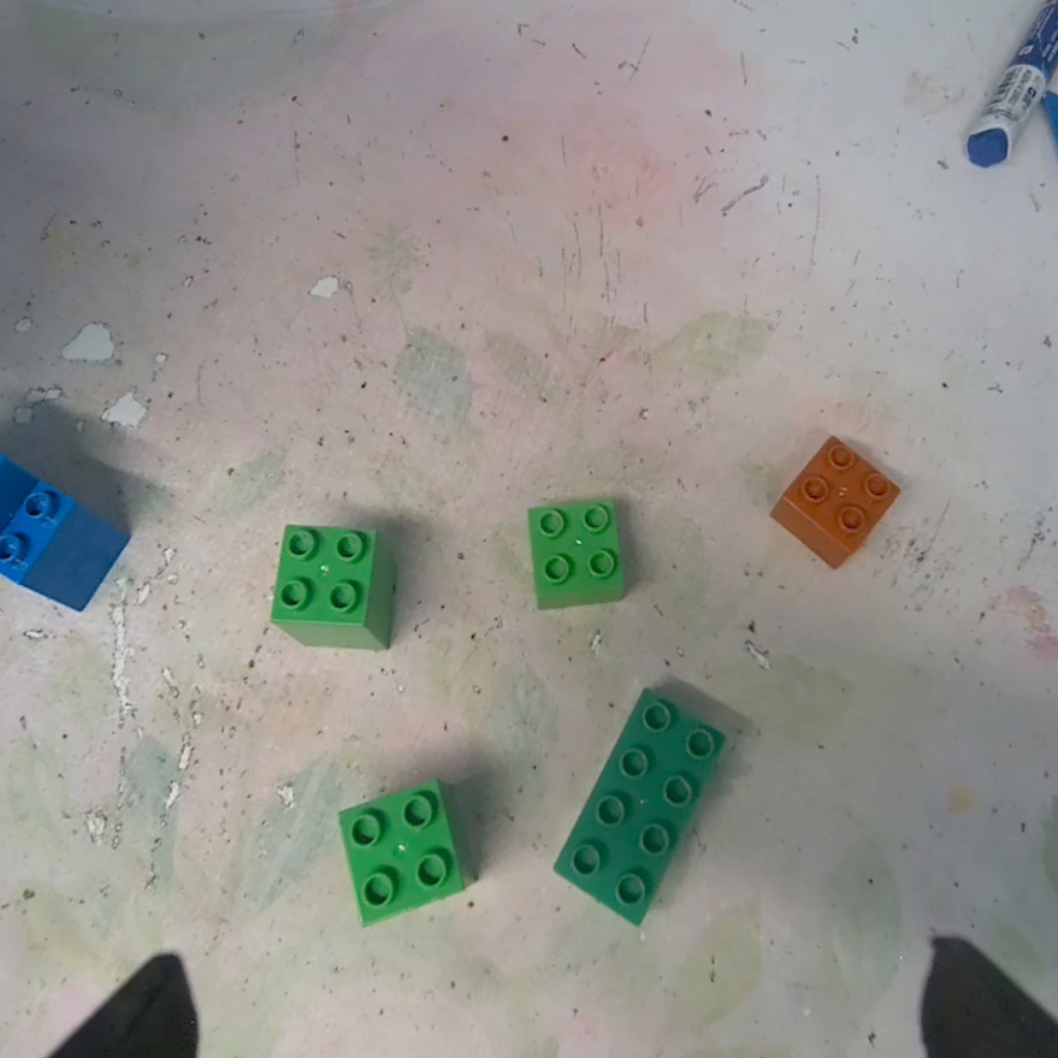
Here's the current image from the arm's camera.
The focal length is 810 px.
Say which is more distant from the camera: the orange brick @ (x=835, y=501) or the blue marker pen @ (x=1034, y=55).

The blue marker pen.

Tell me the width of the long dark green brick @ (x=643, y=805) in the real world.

3.2 cm.

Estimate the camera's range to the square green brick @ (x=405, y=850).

24.3 cm.

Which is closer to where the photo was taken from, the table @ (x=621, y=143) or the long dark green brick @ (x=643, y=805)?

The long dark green brick.

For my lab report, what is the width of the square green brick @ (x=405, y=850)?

3.2 cm.

